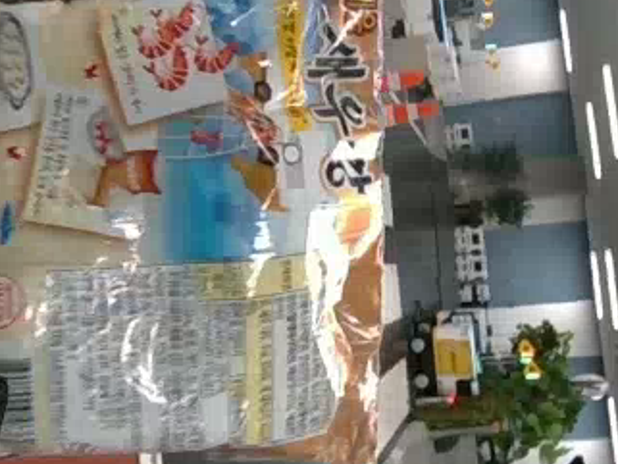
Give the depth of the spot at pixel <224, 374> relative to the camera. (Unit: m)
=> 0.224 m
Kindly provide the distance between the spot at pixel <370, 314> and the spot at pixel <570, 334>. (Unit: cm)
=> 700.4 cm
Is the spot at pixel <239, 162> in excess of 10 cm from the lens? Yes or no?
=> yes
